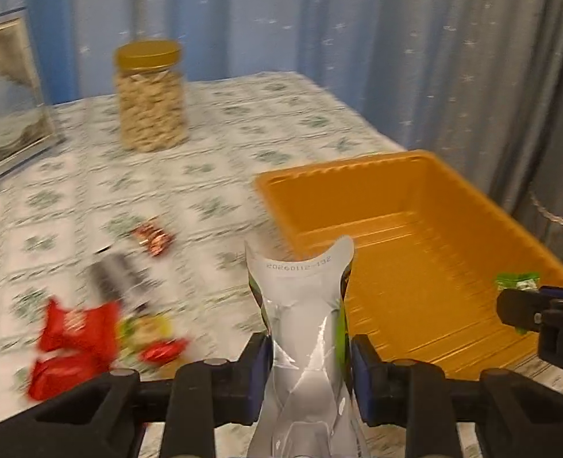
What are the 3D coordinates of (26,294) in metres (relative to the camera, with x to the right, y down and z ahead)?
(-0.245, 0.060, 0.356)

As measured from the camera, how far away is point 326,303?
0.503 feet

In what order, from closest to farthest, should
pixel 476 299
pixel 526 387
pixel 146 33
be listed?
pixel 526 387 → pixel 476 299 → pixel 146 33

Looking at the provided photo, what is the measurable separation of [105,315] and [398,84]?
917mm

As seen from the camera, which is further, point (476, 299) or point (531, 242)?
point (476, 299)

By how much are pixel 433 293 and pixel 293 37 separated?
0.670m

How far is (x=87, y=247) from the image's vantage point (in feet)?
1.349

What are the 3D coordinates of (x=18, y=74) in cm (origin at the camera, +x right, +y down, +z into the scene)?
(-37.1, -21.6, 49.1)

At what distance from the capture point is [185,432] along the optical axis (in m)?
0.071

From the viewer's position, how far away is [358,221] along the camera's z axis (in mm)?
463

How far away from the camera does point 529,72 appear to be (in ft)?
3.719

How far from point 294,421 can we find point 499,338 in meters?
0.287

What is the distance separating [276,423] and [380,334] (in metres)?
0.238

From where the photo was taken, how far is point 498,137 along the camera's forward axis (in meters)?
1.253

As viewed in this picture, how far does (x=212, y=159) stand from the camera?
0.551m

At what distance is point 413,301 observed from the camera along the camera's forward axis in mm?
375

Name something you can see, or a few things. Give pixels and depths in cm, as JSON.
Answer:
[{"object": "silver snack pouch", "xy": [302, 312], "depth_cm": 15.0}, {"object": "orange tray", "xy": [413, 243], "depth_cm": 44.2}, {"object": "small red candy", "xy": [154, 237], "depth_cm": 41.2}]

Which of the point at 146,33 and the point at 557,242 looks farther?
the point at 557,242
